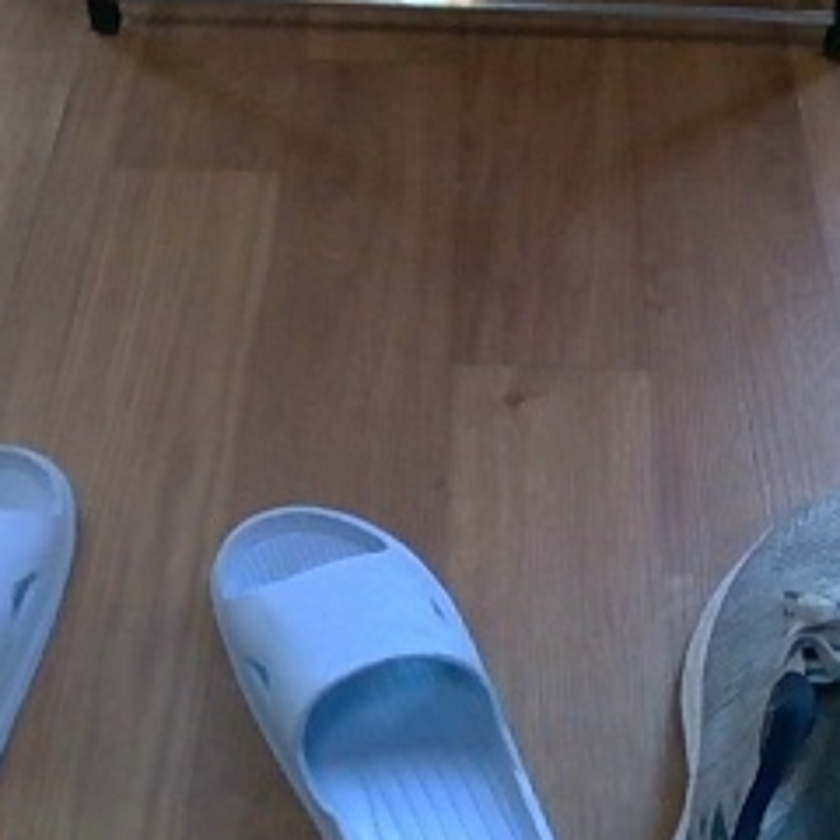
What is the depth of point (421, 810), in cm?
57.8
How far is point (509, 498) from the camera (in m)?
0.687
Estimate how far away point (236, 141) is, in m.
0.854
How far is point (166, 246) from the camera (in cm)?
79.7
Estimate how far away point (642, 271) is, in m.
0.791
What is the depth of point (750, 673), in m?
0.565
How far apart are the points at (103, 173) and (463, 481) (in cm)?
32.2
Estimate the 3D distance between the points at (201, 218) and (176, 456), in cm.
18.1
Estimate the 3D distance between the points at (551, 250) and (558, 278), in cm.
2.7
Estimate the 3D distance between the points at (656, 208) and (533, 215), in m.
0.079
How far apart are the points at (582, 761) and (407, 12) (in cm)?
56.8
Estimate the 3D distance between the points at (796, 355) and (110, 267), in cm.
39.5
